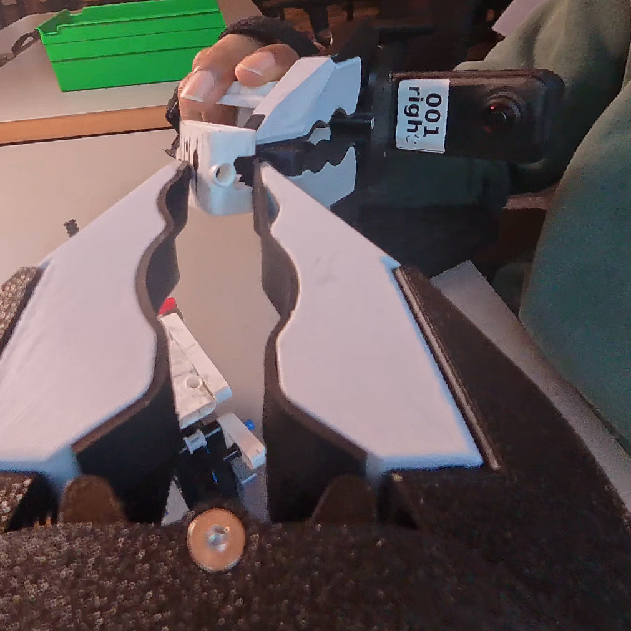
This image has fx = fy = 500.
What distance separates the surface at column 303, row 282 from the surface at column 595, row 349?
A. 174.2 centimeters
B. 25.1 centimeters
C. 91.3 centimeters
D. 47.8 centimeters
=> B. 25.1 centimeters
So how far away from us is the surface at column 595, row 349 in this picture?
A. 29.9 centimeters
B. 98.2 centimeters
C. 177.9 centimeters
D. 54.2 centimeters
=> A. 29.9 centimeters
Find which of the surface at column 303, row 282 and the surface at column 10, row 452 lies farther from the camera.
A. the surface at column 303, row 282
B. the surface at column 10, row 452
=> A. the surface at column 303, row 282
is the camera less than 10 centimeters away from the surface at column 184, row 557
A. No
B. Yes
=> B. Yes
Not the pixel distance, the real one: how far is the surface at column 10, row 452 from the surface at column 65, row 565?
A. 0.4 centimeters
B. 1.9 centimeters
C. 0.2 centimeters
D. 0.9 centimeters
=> B. 1.9 centimeters
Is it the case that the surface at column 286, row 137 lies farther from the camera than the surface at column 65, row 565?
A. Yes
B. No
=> A. Yes
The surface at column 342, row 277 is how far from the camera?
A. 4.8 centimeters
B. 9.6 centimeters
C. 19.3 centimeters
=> B. 9.6 centimeters
